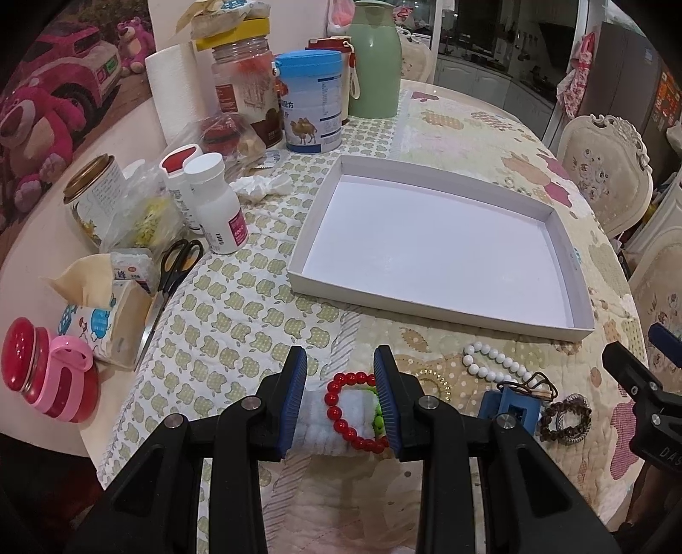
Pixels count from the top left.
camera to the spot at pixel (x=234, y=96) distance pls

Somewhere near 0.316 meters.

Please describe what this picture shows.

The picture shows a robotic gripper positioned over a cloth-covered table holding a shallow box, several pieces of beaded jewellery and assorted household containers.

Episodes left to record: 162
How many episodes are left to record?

There are 162 episodes left to record.

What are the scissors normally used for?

Cutting materials such as paper.

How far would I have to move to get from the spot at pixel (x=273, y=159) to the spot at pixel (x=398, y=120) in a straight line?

Roughly 0.299 meters in a straight line.

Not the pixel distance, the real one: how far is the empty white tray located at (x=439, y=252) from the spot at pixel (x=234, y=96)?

About 0.392 meters apart.

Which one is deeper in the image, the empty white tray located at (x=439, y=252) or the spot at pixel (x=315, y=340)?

The empty white tray located at (x=439, y=252) is further away.

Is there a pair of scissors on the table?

Yes, there is.

